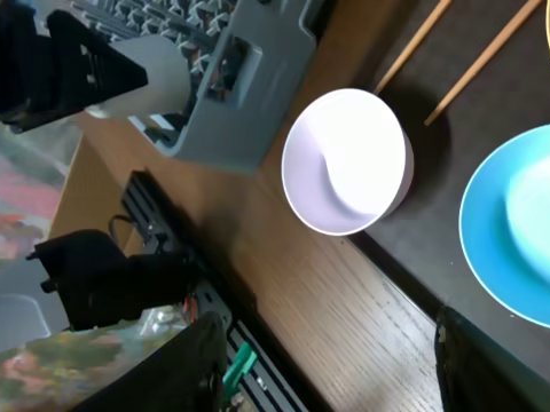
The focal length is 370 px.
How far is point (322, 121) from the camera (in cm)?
33.3
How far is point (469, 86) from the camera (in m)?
0.29
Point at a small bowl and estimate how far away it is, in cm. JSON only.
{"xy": [347, 152], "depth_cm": 34.8}
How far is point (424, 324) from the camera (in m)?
0.30
